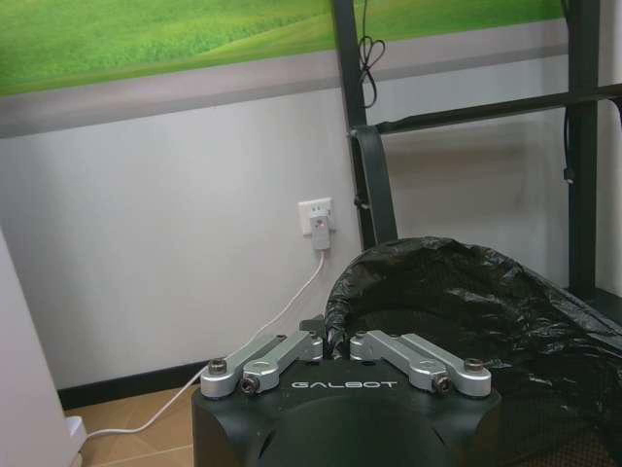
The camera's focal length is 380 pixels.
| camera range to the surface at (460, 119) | 67.2 centimetres |
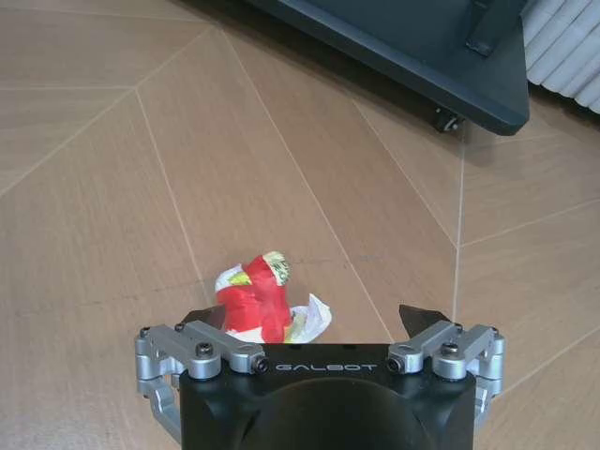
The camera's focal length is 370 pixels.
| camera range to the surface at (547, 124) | 67.3 centimetres |
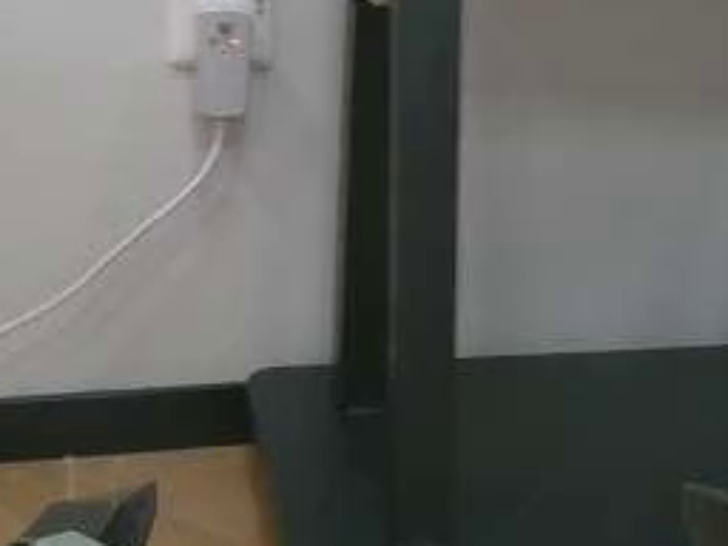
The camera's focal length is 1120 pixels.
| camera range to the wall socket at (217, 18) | 86.5 centimetres |
